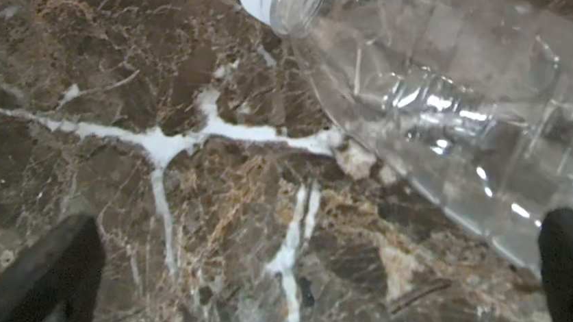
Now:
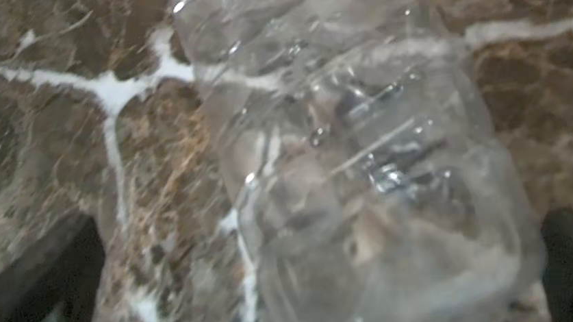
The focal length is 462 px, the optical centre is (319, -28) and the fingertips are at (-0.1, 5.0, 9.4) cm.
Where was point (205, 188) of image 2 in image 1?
[251, 236]
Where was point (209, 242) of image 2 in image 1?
[255, 283]
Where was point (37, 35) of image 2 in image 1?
[81, 89]
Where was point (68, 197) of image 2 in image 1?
[115, 243]
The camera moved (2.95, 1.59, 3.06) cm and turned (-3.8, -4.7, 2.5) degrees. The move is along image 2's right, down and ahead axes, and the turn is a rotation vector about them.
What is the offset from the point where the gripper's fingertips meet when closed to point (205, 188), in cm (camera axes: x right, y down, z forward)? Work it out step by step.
In image 1: (251, 236)
Lens distortion: small
Corrected for the turn = (251, 236) rotated by (3.8, 4.7, -2.5) degrees = (301, 197)
Parallax in x = 301 - 205 = 96 px
Pixels from centre = 301 - 319 = -18 px
Depth = (focal length · move right - pixels from centre · move ahead) / parallax = (462 · 2.95 - (-18) · 3.06) / 96 = (1362.9 - (-55.08)) / 96 = 1417.98 / 96 = 14.8 cm
Right of the camera ≈ -3.7 cm
Down from the camera ≈ 6.5 cm
Offset = (right, down, depth) - fingertips = (-3.7, 6.5, 14.8) - (-0.1, 5.0, 9.4) = (-3.6, 1.5, 5.4) cm
Is that point where the fingertips would close? no
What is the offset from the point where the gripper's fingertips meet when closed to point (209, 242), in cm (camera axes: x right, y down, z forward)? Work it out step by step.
In image 1: (255, 283)
Lens distortion: small
Corrected for the turn = (255, 283) rotated by (3.8, 4.7, -2.5) degrees = (307, 240)
Parallax in x = 307 - 209 = 98 px
Pixels from centre = 307 - 319 = -12 px
Depth = (focal length · move right - pixels from centre · move ahead) / parallax = (462 · 2.95 - (-12) · 3.06) / 98 = (1362.9 - (-36.72)) / 98 = 1399.62 / 98 = 14.3 cm
Right of the camera ≈ -3.4 cm
Down from the camera ≈ 7.8 cm
Offset = (right, down, depth) - fingertips = (-3.4, 7.8, 14.3) - (-0.1, 5.0, 9.4) = (-3.3, 2.8, 4.9) cm
Is that point where the fingertips would close? no
